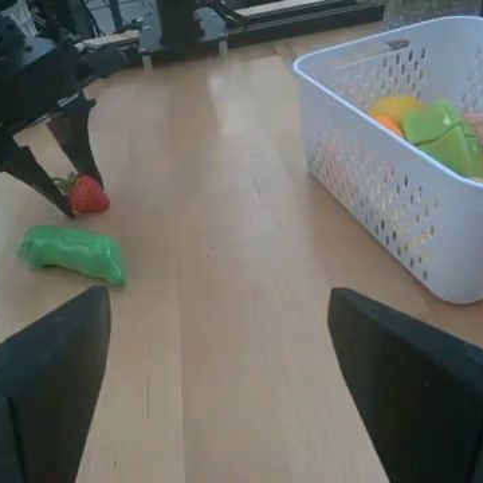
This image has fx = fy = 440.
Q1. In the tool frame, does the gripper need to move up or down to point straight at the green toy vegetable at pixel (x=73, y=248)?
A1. For pointing at the green toy vegetable at pixel (x=73, y=248), the required vertical shift in the end effector's frame is down.

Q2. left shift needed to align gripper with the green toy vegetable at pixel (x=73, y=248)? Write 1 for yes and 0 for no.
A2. 1

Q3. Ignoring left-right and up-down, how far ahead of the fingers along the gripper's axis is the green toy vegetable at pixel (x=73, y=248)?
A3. The approach depth from the fingertips to the green toy vegetable at pixel (x=73, y=248) is about 0.181 m.

